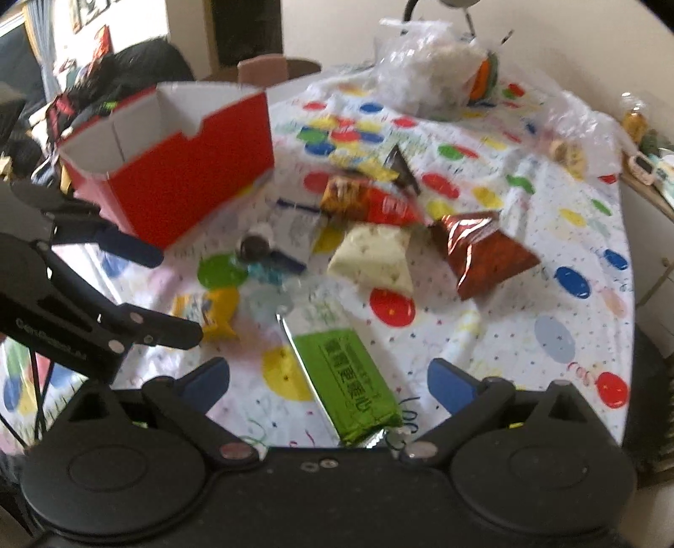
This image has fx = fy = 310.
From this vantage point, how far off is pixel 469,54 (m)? Its depth is about 0.39 m.
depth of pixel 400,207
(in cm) 27 cm or so.
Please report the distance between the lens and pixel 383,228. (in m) Its depth is about 0.27 m.
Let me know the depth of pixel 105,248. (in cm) I'd say 17 cm.
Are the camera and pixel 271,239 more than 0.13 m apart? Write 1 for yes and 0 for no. 1
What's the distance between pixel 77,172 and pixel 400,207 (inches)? Looks like 13 in.
